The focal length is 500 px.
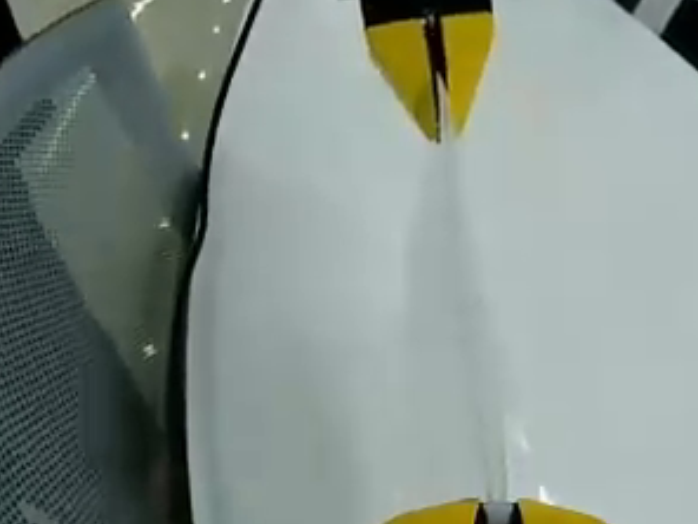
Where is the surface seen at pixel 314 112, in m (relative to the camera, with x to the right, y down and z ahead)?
(-0.036, -0.137, 0.454)

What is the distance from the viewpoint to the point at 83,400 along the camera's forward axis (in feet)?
0.694

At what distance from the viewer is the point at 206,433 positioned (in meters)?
0.255

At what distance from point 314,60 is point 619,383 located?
1.440 ft

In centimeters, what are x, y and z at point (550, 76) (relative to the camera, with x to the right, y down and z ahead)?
(27.4, -26.6, 63.3)

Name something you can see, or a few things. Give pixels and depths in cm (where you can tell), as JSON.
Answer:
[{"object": "white desk", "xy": [685, 315], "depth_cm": 36.6}, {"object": "clear zip bag", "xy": [465, 277]}]

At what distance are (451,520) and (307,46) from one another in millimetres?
544

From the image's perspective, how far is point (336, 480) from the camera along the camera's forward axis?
0.250 metres

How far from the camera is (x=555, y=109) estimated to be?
0.559 meters

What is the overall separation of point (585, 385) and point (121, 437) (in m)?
0.290

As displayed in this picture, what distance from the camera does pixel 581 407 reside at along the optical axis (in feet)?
0.974

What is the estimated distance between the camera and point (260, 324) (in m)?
0.303

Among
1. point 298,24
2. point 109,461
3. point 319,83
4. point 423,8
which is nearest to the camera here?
point 423,8

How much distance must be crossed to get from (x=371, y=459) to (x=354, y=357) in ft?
0.210

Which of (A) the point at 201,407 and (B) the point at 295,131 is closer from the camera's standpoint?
(A) the point at 201,407

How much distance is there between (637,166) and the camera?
1.690 ft

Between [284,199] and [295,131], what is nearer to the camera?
[284,199]

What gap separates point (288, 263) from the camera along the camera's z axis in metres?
0.337
